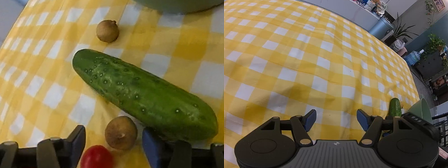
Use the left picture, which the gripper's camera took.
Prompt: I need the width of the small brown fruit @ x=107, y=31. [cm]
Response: 2.6

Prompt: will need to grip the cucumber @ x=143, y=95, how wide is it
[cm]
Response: 3.4

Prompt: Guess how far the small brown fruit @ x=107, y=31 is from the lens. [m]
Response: 0.226

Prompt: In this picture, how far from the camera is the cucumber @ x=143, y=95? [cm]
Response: 14.4

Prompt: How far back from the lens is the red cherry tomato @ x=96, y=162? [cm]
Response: 15.9

